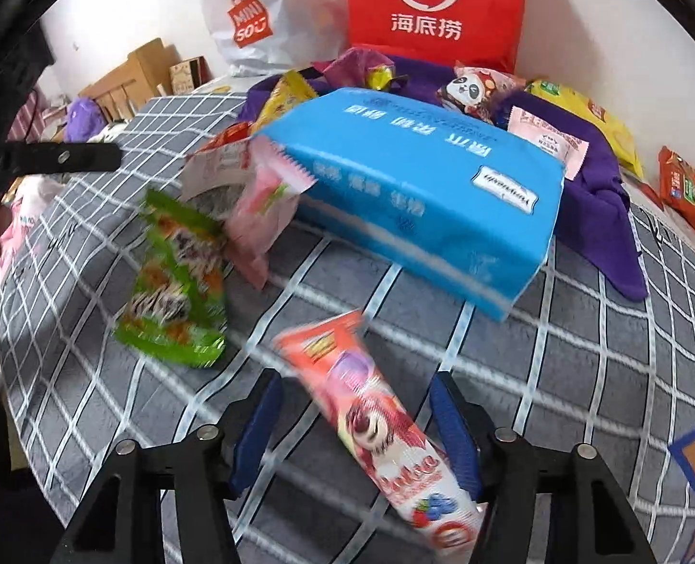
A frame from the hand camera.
Q1. Which is nearest the camera out of the towel at column 599, row 214 and the long pink strawberry snack packet at column 379, row 434?
A1. The long pink strawberry snack packet.

Q2. Quick one: depth of the grey checked bed cover at column 590, row 358? (in cm) No need to be exact.
A2. Roughly 11 cm.

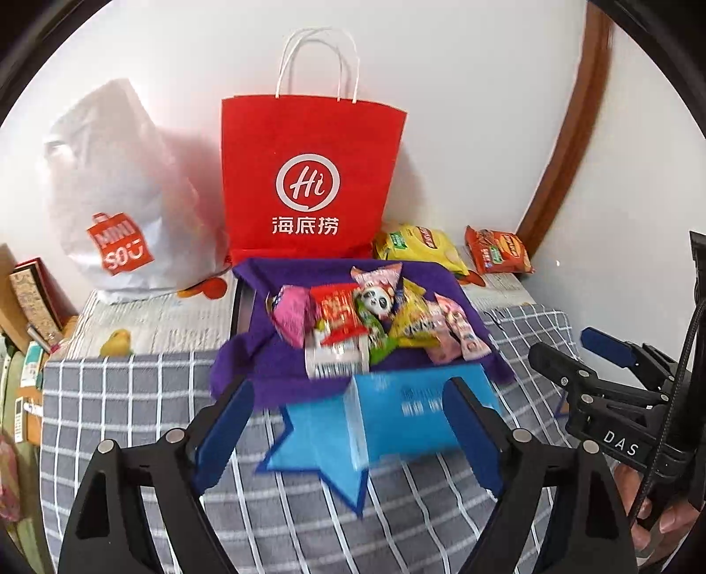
Q3. Which is nearest the camera out of the small snack packs at column 375, row 325 and pixel column 220, row 449?
A3. Pixel column 220, row 449.

Q4. Quick one: depth of pixel column 479, row 225? (in cm) No need to be exact.
A4. Roughly 58 cm.

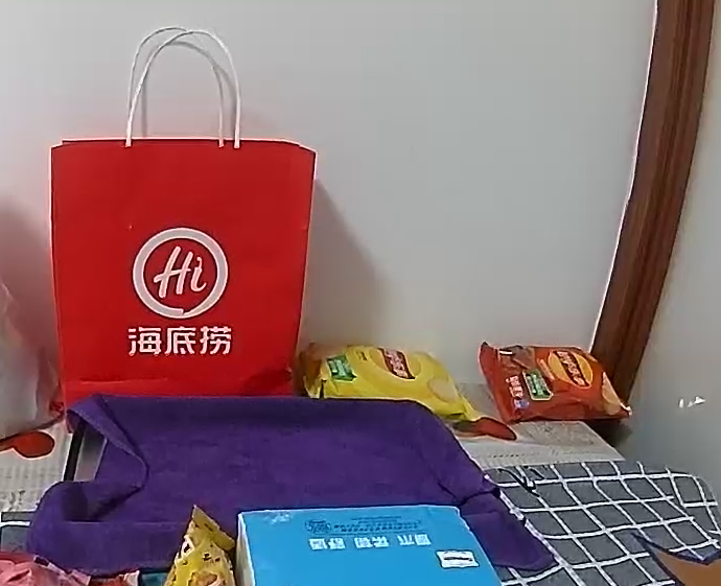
Q5. Which is nearest the camera out of the light blue box at column 367, row 562 and the red paper bag at column 181, row 275?
A5. The light blue box.

Q6. Quick one: depth of the purple cloth at column 268, row 458? (in cm) No need to be exact.
A6. Roughly 55 cm.

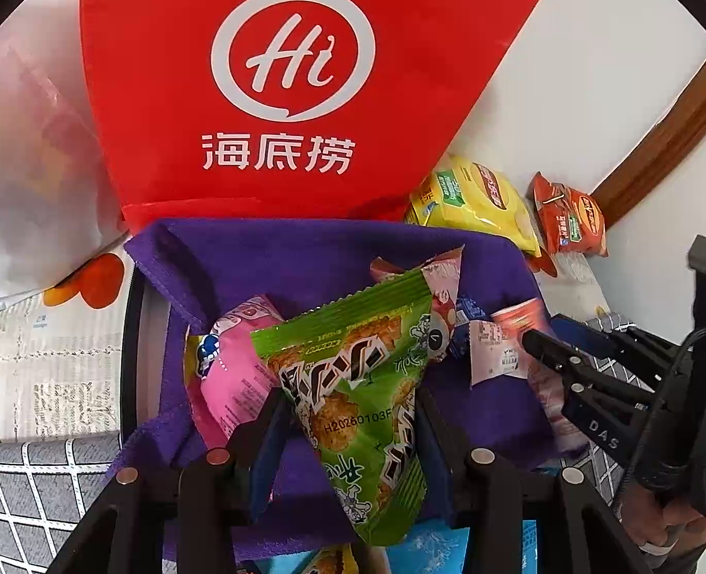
Q7. Which is nearest the camera out of the pink packet at column 235, row 359 and the green snack packet at column 360, row 389?
A7. The green snack packet.

Q8. Quick one: depth of the purple cloth at column 303, row 257? (in cm) No need to be exact.
A8. Roughly 24 cm.

